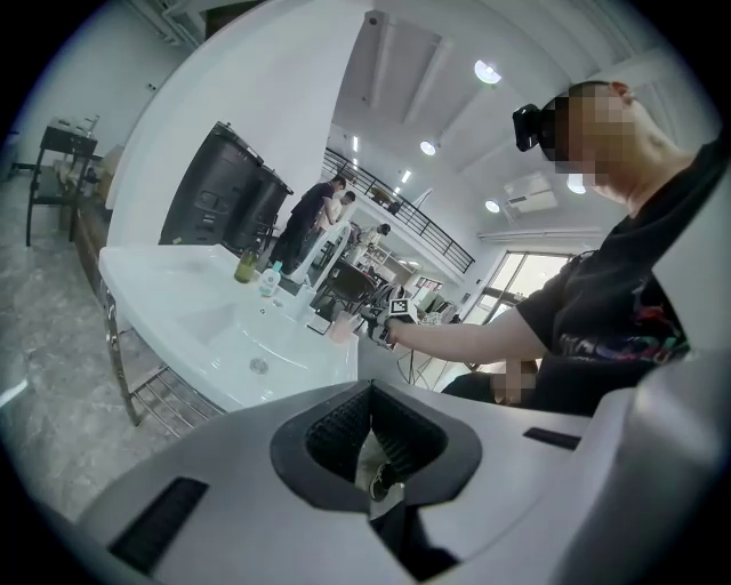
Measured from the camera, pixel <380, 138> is four hundred sixty-two centimetres away.
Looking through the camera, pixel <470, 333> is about forty-one centimetres away.
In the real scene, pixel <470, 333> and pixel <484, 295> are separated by five hundred eighty-one centimetres, point to point.
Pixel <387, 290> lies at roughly two hundred fifteen centimetres from the camera.
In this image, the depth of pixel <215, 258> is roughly forty-nine centimetres.
